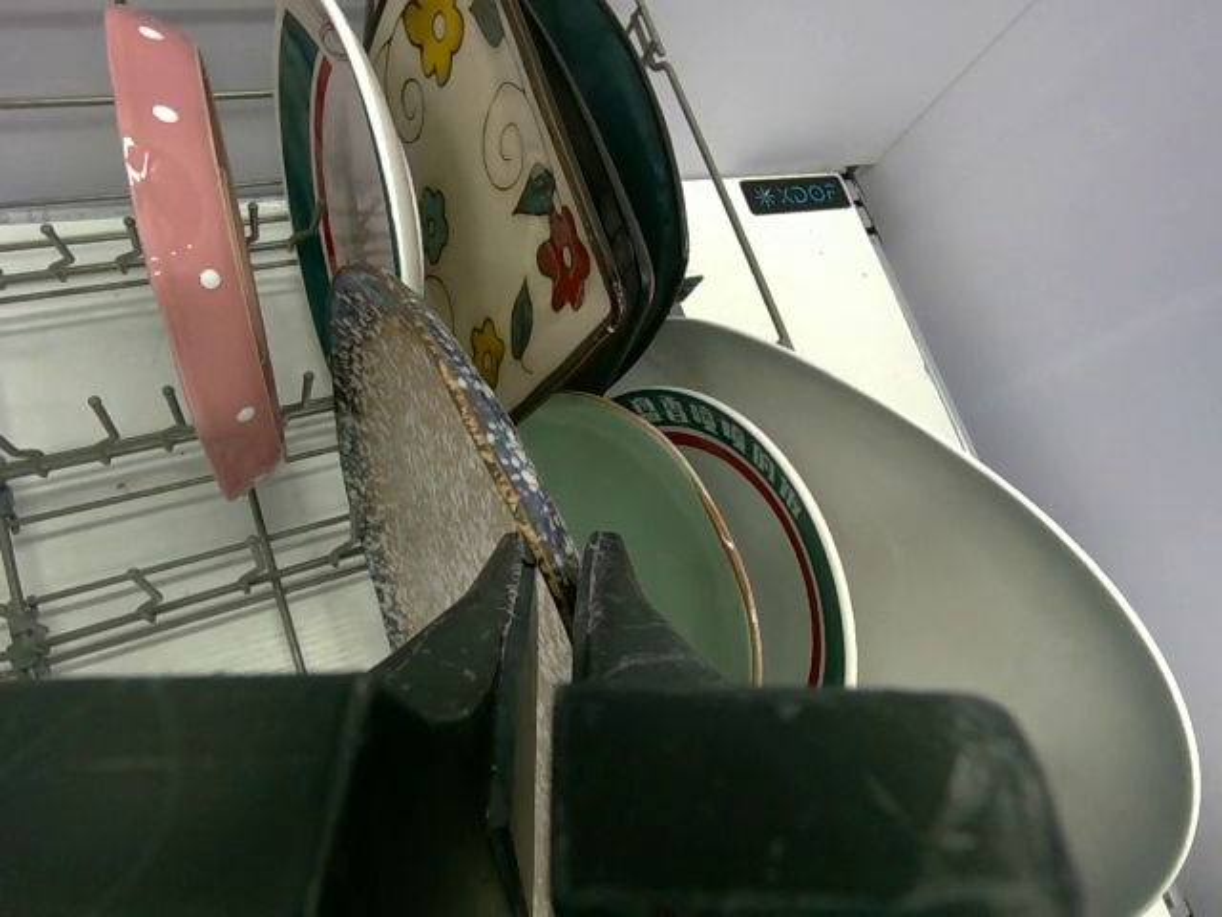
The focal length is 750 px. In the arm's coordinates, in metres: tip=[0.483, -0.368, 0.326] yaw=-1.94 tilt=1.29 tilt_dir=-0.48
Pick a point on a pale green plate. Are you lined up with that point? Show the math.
Pale green plate: pixel (613, 476)
Going straight down, the gripper lands at: (399, 688)
Gap right in the image ≈ 0.059 m
Gap up in the image ≈ 0.069 m
Image right, in the arm's axes = (cos(yaw), sin(yaw)) = (cos(-1.94), sin(-1.94)) = (-0.361, -0.933)
Image up, in the arm's axes = (-sin(yaw), cos(yaw)) = (0.933, -0.361)
Move = gap right × image right + gap up × image up = 0.059 × (-0.361, -0.933) + 0.069 × (0.933, -0.361) = (0.043, -0.080) m
Goal = tip + move = (0.483, -0.368) + (0.043, -0.080) = (0.526, -0.448) m
Length of the move = √(0.043² + (-0.080)²) = 0.091 m
Lined up (within 0.02 m)? 0.091 ≥ 0.02, so no
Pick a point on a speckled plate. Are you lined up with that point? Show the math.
Speckled plate: pixel (426, 472)
Going straight down, the gripper lands at: (399, 688)
Gap right in the image ≈ -0.022 m (measured in the arm's xy plane; from this camera angle, the point appears right of the landing spot)
Gap up in the image ≈ 0.037 m
Image right, in the arm's axes = (cos(yaw), sin(yaw)) = (cos(-1.94), sin(-1.94)) = (-0.361, -0.933)
Image up, in the arm's axes = (-sin(yaw), cos(yaw)) = (0.933, -0.361)
Move = gap right × image right + gap up × image up = -0.022 × (-0.361, -0.933) + 0.037 × (0.933, -0.361) = (0.042, 0.007) m
Goal = tip + move = (0.483, -0.368) + (0.042, 0.007) = (0.525, -0.361) m
Length of the move = √(0.042² + 0.007²) = 0.043 m
Lined up (within 0.02 m)? 0.043 ≥ 0.02, so no
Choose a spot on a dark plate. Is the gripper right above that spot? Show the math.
Dark plate: pixel (596, 48)
Going straight down, the gripper lands at: (399, 688)
Gap right in the image ≈ 0.032 m
Gap up in the image ≈ 0.239 m
Image right, in the arm's axes = (cos(yaw), sin(yaw)) = (cos(-1.94), sin(-1.94)) = (-0.361, -0.933)
Image up, in the arm's axes = (-sin(yaw), cos(yaw)) = (0.933, -0.361)
Move = gap right × image right + gap up × image up = 0.032 × (-0.361, -0.933) + 0.239 × (0.933, -0.361) = (0.211, -0.116) m
Goal = tip + move = (0.483, -0.368) + (0.211, -0.116) = (0.694, -0.484) m
Length of the move = √(0.211² + (-0.116)²) = 0.241 m
Lined up (within 0.02 m)? 0.241 ≥ 0.02, so no
